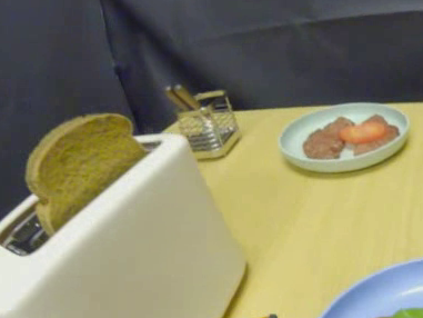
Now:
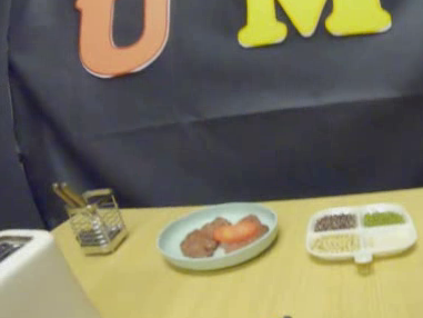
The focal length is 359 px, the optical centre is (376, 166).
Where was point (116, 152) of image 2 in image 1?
[223, 55]
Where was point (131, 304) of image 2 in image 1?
[250, 210]
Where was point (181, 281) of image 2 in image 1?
[307, 185]
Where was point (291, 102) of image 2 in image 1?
[416, 8]
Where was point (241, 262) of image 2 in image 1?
[372, 165]
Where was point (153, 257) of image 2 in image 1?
[274, 159]
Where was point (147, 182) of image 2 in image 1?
[259, 83]
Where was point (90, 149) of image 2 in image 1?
[194, 54]
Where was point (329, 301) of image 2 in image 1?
out of view
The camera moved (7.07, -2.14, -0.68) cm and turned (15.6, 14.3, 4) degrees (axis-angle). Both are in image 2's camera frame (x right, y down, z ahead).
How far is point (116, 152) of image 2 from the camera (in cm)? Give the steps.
Same point in image 1: (223, 55)
Lens distortion: too large to triangulate
Depth ≈ 72.7 cm
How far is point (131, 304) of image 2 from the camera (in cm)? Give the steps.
Same point in image 1: (250, 210)
Lens distortion: too large to triangulate
Depth ≈ 34.5 cm
